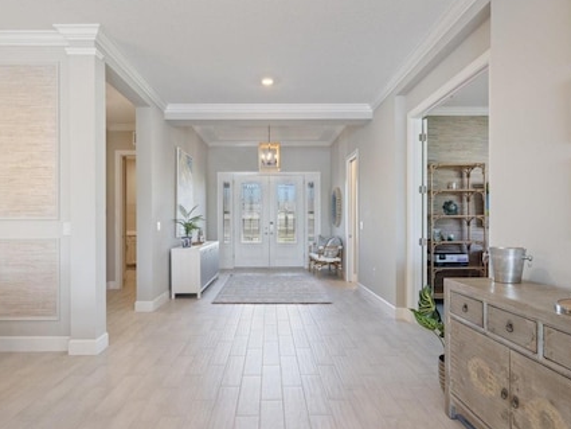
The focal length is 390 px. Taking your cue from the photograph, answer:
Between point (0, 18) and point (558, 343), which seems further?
point (0, 18)

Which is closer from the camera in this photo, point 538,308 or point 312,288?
point 538,308

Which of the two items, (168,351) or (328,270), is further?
(328,270)

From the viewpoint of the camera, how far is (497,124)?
2650 mm

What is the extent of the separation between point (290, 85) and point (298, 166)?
4622 millimetres

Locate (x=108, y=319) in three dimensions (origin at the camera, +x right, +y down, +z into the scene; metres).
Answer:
(-2.12, 1.25, 4.57)

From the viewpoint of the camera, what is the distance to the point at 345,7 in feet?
10.1

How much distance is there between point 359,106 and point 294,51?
2.07m

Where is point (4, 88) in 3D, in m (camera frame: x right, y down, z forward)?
(-2.49, -1.12, 3.39)

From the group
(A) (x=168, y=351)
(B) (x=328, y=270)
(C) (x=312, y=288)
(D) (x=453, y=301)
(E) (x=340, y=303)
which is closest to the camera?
(D) (x=453, y=301)

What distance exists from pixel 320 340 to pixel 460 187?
12.2 feet

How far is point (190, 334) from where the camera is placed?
3991 millimetres

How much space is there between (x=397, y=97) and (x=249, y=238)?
5346mm

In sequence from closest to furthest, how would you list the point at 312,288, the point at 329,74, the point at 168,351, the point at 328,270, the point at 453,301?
the point at 453,301 < the point at 168,351 < the point at 329,74 < the point at 312,288 < the point at 328,270

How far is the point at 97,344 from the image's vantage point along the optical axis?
132 inches

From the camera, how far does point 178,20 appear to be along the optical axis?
3222 mm

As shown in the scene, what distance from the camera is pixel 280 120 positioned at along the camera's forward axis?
222 inches

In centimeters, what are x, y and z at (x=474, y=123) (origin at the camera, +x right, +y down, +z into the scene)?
(287, -139, 617)

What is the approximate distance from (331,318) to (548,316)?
327 centimetres

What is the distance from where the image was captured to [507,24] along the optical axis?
2519 millimetres

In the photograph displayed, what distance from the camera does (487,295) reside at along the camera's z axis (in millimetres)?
1944

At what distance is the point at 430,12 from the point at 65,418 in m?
3.82

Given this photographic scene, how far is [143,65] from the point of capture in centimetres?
411
